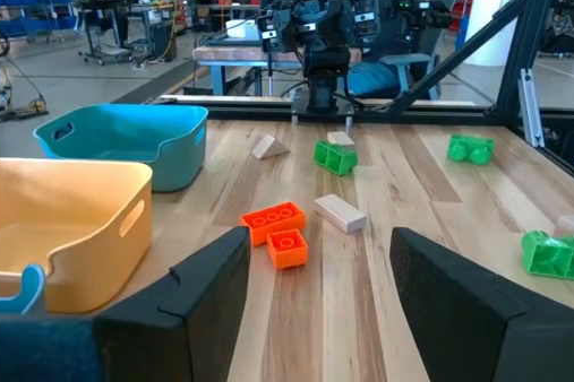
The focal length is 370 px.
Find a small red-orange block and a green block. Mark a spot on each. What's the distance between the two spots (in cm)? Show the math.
Small red-orange block: at (287, 244), depth ≈ 36.1 cm
Green block: at (571, 258), depth ≈ 32.8 cm
Difference across the image ≈ 25.8 cm
Depth difference = 36.1 − 32.8 = 3.3 cm
Distance = √(difference across the image² + depth difference²) = √(25.8² + 3.3²) = 26.0 cm
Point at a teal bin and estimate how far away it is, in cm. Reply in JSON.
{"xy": [148, 133], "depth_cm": 58.5}
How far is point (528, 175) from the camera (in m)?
0.524
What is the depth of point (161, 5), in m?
4.068
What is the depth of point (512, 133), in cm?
67.3
